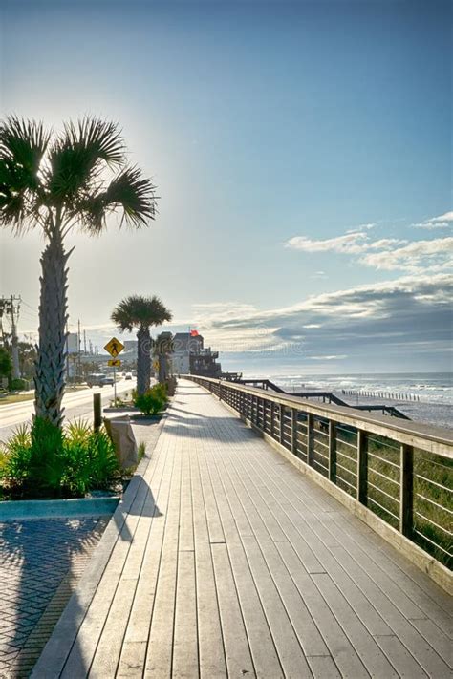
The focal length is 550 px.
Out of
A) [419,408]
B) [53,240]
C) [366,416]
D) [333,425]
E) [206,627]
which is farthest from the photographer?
[419,408]

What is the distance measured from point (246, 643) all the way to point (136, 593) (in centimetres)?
110

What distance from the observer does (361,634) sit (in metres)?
3.30

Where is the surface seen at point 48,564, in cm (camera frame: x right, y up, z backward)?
(-163, -206, -505)

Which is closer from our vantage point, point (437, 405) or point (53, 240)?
point (53, 240)

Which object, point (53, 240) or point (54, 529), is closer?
point (54, 529)

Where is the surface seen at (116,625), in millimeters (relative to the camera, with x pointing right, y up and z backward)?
(-692, -1791, -3463)

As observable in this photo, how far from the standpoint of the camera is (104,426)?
32.6 ft

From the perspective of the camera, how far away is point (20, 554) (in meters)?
5.35

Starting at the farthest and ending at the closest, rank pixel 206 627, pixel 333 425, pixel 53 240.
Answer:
pixel 53 240 → pixel 333 425 → pixel 206 627

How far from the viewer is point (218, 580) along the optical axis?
423cm

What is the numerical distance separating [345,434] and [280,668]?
2321cm

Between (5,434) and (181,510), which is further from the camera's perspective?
(5,434)

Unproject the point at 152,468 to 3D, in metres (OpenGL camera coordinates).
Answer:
(-1.30, -2.27, -9.71)

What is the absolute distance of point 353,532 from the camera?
548cm

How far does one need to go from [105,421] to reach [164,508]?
10.7ft

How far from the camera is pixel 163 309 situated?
34562 millimetres

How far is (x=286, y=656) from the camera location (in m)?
3.04

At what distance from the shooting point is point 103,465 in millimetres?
8180

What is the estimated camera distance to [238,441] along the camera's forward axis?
43.7ft

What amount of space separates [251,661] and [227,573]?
4.55ft

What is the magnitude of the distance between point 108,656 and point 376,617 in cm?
169

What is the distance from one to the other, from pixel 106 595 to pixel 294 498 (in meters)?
3.49
